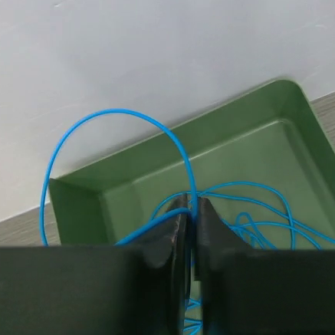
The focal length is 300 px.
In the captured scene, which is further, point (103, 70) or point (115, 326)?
point (103, 70)

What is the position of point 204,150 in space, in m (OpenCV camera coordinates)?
(0.033, -0.015, 0.264)

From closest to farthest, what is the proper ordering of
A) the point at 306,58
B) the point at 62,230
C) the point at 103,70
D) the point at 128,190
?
the point at 103,70, the point at 306,58, the point at 62,230, the point at 128,190

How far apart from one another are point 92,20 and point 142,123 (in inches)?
3.67

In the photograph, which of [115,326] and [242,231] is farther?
[242,231]

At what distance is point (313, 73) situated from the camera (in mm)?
213

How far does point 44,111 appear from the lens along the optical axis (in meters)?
0.186

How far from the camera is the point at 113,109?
199mm

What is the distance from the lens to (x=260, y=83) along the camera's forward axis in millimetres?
212

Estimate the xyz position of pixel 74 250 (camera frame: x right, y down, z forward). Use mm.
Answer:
(-11, 9, 35)

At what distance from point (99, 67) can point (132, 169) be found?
0.366 feet

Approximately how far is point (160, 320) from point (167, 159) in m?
0.198

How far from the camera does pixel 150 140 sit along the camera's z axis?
0.229m

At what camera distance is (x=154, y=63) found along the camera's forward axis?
0.556 ft

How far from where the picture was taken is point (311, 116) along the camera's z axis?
0.193m

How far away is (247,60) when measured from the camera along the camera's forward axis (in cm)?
18.5

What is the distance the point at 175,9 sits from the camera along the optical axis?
0.140m

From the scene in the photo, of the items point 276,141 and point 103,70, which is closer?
point 103,70

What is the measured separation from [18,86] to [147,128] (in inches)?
3.64

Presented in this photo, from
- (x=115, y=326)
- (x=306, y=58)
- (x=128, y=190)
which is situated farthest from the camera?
(x=128, y=190)

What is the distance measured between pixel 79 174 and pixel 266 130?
15.9 cm

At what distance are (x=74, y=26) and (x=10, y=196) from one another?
0.644 ft

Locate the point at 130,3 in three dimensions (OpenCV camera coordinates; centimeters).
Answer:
(-1.6, -7.2, 13.3)
